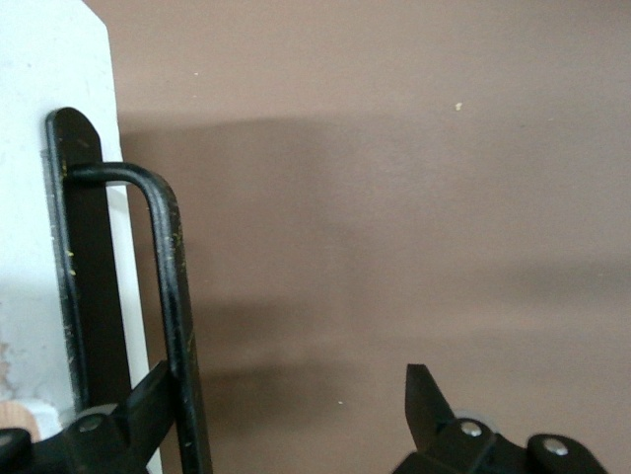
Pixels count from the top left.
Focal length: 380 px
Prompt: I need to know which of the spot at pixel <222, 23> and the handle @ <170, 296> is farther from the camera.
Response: spot at pixel <222, 23>

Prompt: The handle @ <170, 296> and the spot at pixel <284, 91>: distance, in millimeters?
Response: 203

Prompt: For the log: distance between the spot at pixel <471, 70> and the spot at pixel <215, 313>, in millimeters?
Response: 264

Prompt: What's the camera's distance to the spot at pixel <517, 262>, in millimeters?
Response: 284

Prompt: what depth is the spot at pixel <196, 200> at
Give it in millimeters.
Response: 288

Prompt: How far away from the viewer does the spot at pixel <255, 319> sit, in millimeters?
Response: 288

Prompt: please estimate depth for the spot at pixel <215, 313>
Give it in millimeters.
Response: 288

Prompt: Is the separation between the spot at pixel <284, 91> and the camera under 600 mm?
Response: Yes.

